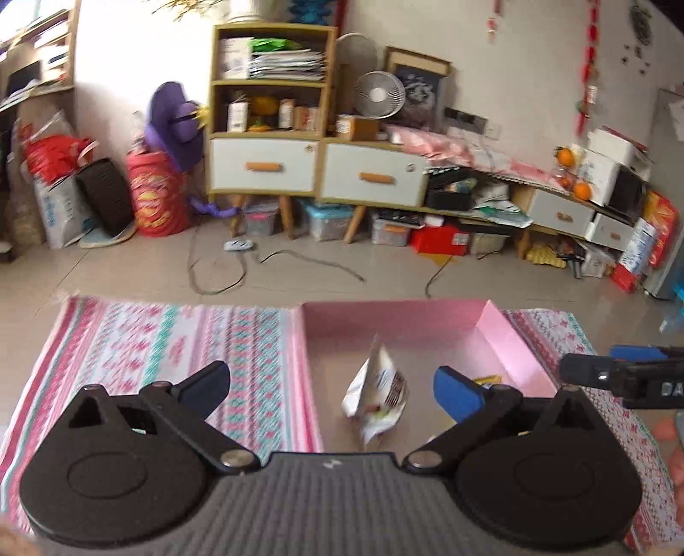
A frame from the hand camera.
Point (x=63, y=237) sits one hundred centimetres from the camera.
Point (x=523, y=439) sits six centimetres from the camera.
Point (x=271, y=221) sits one hundred nineteen centimetres from the camera.
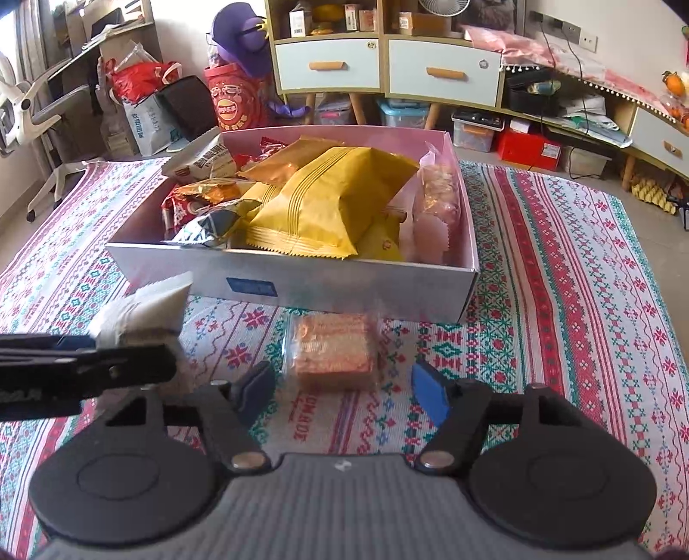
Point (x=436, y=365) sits seventeen centimetres from the camera.
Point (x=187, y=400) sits eight centimetres from the camera.
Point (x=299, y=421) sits fifteen centimetres from the camera.
